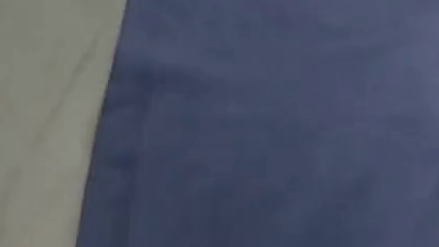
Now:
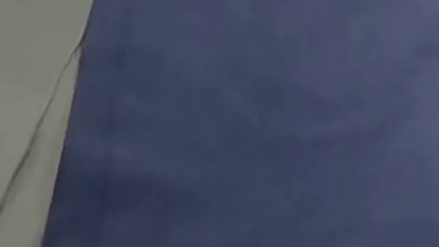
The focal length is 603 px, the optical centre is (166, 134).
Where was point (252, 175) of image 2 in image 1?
[270, 73]
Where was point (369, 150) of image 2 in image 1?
[368, 62]
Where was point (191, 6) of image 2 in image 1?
out of view
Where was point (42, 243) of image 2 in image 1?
[101, 112]
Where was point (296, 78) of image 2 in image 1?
[306, 9]
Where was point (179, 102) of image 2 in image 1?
[210, 21]
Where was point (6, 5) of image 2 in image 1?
out of view
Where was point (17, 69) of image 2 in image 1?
out of view
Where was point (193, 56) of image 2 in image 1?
out of view
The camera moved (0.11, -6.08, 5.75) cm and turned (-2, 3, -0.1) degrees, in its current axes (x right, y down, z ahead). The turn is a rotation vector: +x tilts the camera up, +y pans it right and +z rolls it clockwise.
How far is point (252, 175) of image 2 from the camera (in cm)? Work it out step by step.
In image 1: (270, 73)
Lens distortion: small
With the camera's turn undone = (270, 73) rotated by (2, -3, 0.1) degrees = (238, 52)
Parallax in y = 52 - 175 = -123 px
Pixels from centre = 52 - 134 = -82 px
Depth = (focal length * move down - pixels from centre * move ahead) / parallax = (603 * (-6.08) - (-82) * 5.75) / (-123) = (-3666.24 - (-471.5)) / (-123) = -3194.74 / (-123) = 26.0 cm
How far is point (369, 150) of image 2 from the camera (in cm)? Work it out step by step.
In image 1: (368, 62)
Lens distortion: too large to triangulate
Depth: about 27.9 cm
